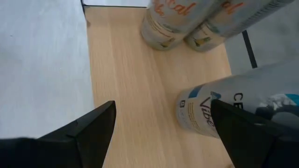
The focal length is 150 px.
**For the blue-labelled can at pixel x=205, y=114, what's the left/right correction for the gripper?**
right 1.5 in

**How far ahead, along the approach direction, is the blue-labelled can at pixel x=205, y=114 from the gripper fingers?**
0.6 in

